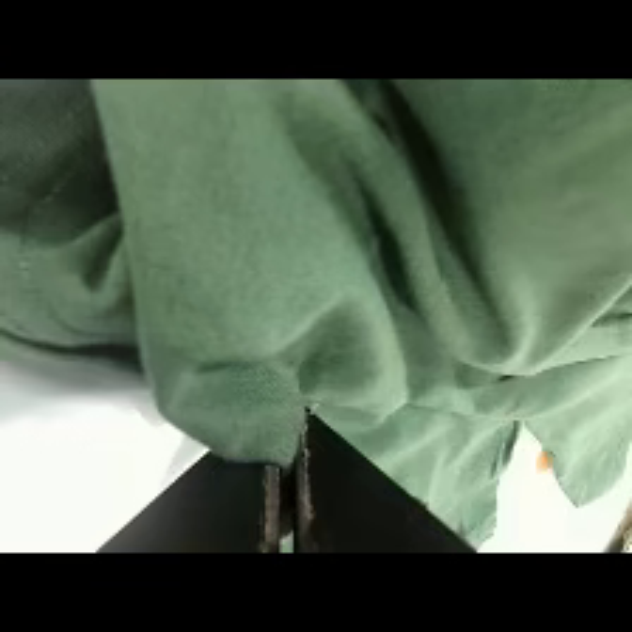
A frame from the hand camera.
### What's the straight distance from the surface at (69,452) over to the surface at (142,435) (cm)?
approx. 1.9 centimetres

### Let me know the depth of the surface at (102,492). Measure in cm.
approx. 16.5 centimetres

### Guess how far the surface at (32,438) is from the lens. Measure in cm.
approx. 14.4 centimetres

### Depth to the surface at (142,435), please. Measure in cm.
approx. 16.5 centimetres

